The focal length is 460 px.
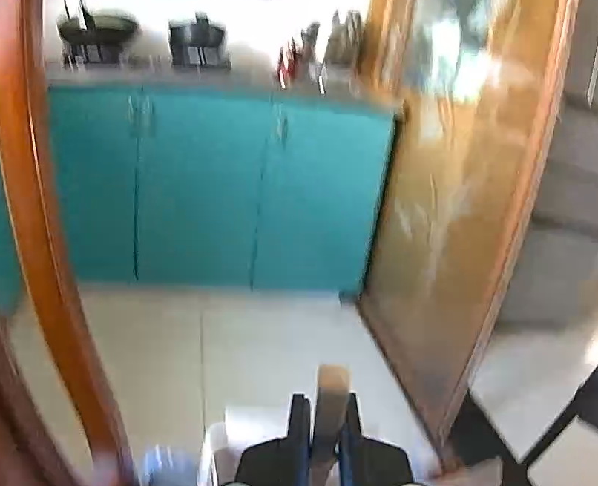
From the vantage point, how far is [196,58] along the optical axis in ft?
4.960

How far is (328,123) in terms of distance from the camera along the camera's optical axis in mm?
1462

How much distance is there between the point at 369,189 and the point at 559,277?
91.1 centimetres

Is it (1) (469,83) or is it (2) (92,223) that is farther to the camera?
(2) (92,223)

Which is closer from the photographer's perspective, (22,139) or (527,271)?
(22,139)

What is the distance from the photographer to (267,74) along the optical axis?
1.793m

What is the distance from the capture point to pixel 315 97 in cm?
142.3

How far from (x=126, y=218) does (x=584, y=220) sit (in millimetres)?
1752

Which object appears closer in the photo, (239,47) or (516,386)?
(516,386)

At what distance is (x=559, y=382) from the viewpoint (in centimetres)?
145.6

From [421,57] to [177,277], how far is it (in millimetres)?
1127

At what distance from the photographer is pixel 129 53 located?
5.222 ft

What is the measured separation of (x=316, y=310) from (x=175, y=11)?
132.3 centimetres

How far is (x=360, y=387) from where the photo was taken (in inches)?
51.12

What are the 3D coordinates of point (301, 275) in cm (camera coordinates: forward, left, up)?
(166.7, -0.9, -11.9)

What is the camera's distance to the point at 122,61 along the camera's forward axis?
150.4 cm

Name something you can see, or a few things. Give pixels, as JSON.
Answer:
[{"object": "pale wooden chopstick", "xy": [332, 386]}]

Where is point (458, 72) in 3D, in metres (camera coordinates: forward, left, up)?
(1.178, -0.442, 0.496)
